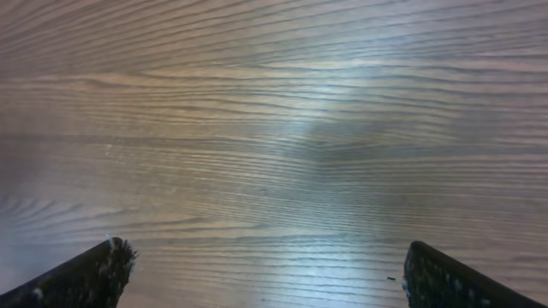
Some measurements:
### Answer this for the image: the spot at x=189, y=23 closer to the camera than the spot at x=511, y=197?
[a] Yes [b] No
b

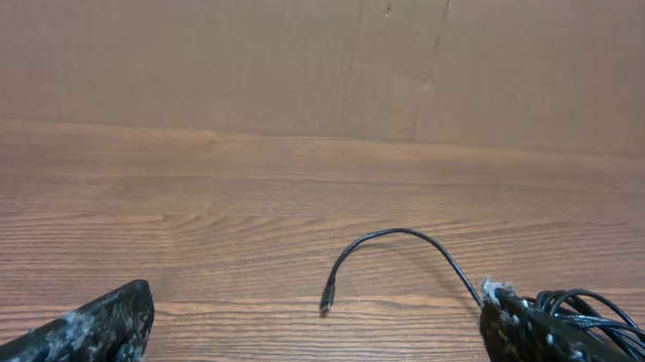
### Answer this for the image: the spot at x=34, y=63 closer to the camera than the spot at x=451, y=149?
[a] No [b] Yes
b

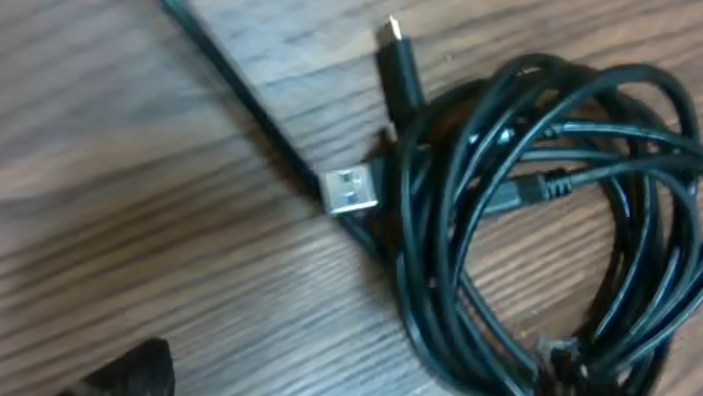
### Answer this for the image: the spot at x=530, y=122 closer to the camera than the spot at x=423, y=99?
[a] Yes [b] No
a

